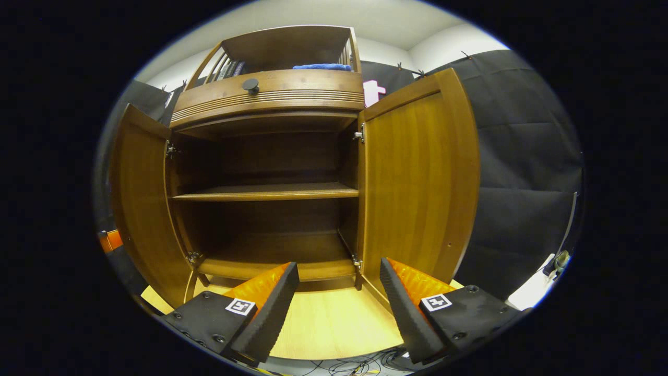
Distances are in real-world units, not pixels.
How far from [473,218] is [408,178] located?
5.23 inches

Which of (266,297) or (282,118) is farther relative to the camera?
(282,118)

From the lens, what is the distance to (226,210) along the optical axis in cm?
67.3

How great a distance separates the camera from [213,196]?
1.153 feet

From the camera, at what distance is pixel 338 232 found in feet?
2.617

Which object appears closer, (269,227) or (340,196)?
(340,196)

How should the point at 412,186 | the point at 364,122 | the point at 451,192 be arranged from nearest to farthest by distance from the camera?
the point at 451,192, the point at 412,186, the point at 364,122

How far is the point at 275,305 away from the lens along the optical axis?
76 millimetres

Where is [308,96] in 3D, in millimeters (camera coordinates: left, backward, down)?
(66, -341, -264)

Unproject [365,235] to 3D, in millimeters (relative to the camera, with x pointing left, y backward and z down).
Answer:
(-79, -413, 129)

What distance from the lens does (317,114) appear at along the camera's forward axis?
1.209ft

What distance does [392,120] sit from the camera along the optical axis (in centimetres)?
26.8

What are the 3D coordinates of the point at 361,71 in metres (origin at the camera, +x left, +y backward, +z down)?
(-0.079, -0.375, -0.415)

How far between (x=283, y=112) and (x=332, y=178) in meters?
0.446

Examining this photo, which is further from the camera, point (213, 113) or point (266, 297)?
point (213, 113)

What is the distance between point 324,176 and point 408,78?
1060 mm

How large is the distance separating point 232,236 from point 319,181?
532mm

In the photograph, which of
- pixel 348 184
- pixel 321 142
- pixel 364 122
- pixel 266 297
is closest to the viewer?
pixel 266 297

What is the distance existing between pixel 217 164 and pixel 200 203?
0.745 feet

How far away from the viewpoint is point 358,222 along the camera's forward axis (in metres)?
0.457

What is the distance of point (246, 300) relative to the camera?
0.071 metres

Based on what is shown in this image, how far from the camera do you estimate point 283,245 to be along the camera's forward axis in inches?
25.99

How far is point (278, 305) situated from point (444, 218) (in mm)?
208
